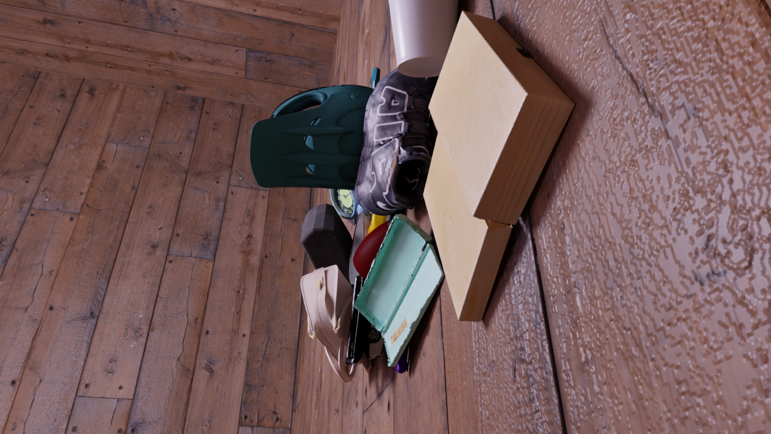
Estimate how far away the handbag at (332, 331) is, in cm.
105.1
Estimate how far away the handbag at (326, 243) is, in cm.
127.9
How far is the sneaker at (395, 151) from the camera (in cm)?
83.0
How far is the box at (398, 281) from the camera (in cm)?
80.1
